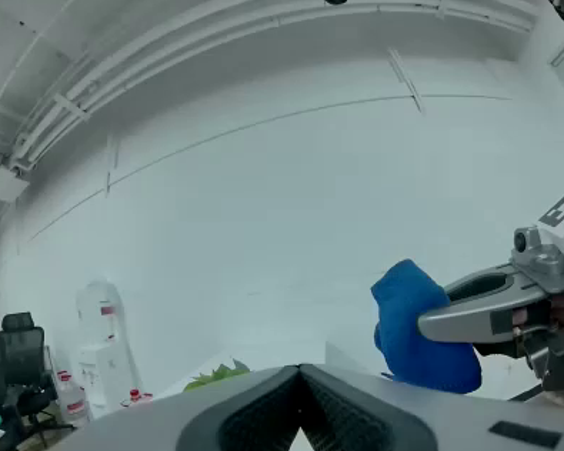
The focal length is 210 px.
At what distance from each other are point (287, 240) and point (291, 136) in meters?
0.659

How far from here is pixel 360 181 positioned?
118.7cm

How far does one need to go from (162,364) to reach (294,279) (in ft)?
3.780

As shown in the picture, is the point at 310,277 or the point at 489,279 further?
the point at 310,277

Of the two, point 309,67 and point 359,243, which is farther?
point 309,67

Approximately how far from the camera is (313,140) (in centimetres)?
130.0

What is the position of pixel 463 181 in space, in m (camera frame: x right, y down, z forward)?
(1.061, -0.300, 1.056)

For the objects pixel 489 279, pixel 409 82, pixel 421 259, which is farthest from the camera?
pixel 409 82

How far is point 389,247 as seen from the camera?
1.081 metres

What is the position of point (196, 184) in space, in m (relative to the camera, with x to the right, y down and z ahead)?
(-0.575, -0.284, 1.426)

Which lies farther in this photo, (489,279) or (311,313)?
(311,313)

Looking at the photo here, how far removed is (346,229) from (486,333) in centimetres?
106.9

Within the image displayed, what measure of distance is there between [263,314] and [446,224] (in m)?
1.164

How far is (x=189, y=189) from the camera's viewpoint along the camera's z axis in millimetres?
1433

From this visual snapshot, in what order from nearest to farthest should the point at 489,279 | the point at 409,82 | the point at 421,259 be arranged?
the point at 489,279, the point at 421,259, the point at 409,82

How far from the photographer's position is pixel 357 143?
4.058 feet

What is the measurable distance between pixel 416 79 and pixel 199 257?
1904mm

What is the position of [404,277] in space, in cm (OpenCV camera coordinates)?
(11.9, 4.7, 18.5)

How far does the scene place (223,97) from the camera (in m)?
1.545

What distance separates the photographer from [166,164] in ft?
5.020

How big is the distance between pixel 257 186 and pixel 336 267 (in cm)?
66.9

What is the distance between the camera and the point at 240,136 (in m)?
1.425

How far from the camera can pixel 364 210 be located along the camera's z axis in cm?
115.0
